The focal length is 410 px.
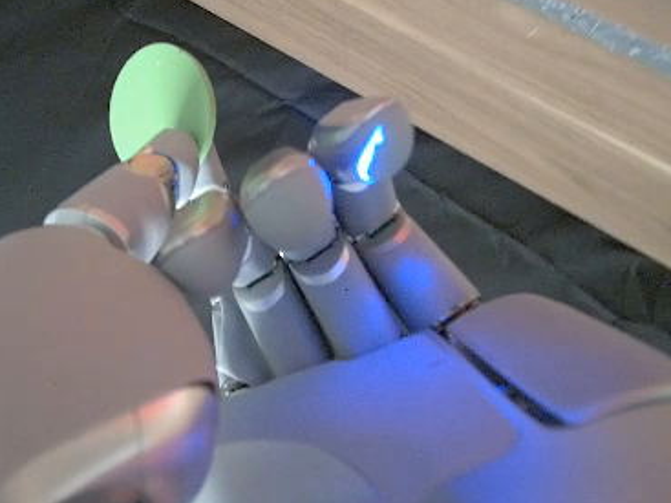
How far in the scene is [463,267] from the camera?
60.6 centimetres

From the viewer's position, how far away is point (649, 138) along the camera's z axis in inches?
15.28

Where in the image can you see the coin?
(163,101)

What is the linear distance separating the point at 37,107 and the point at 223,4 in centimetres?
32.7

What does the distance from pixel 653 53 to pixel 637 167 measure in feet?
0.475

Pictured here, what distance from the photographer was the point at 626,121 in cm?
38.3

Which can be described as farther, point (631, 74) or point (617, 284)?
point (617, 284)

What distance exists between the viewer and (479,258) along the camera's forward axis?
60.6cm

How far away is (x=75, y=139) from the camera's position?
558 mm

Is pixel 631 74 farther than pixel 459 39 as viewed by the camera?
No

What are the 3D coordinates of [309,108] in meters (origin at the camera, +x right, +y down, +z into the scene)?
(-0.041, -0.185, 0.583)

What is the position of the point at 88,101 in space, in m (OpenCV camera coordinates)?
(-0.374, -0.211, 0.559)

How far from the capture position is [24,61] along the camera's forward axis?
555 mm

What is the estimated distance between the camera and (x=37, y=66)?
1.824 ft

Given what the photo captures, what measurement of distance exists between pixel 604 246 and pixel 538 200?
9.7 centimetres

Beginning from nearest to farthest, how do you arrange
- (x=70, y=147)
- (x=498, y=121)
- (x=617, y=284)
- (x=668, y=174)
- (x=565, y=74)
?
1. (x=565, y=74)
2. (x=668, y=174)
3. (x=498, y=121)
4. (x=70, y=147)
5. (x=617, y=284)

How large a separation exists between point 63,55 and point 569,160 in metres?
0.679

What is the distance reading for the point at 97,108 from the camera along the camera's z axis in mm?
560
